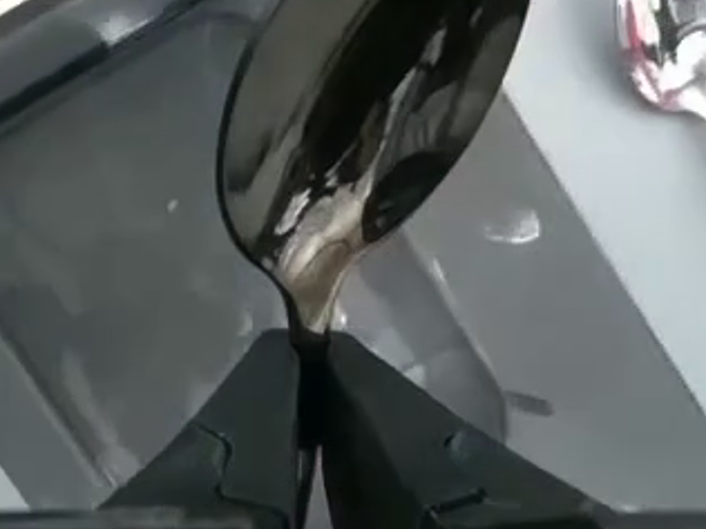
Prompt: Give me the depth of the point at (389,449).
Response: Roughly 2.8 in from the viewpoint.

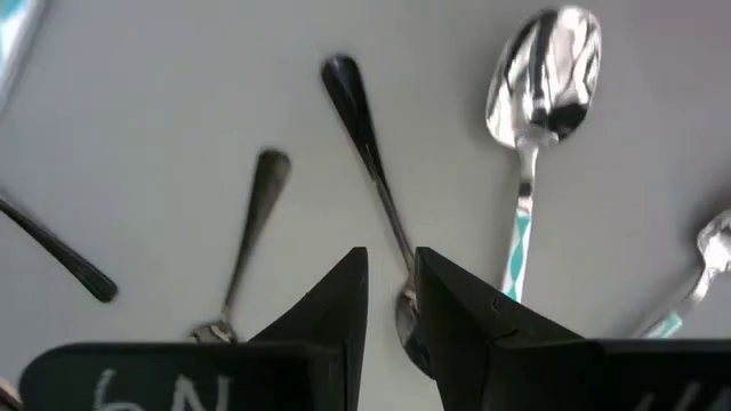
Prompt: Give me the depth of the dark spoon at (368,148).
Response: Roughly 7.1 in from the viewpoint.

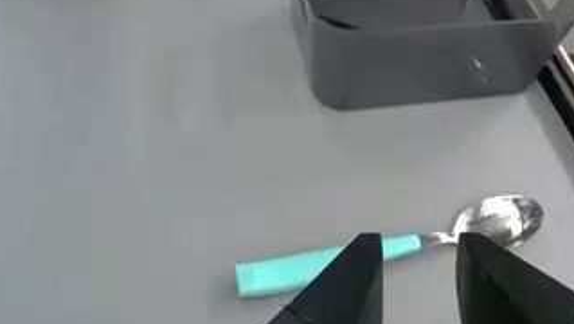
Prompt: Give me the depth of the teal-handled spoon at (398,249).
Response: Roughly 13.5 in from the viewpoint.

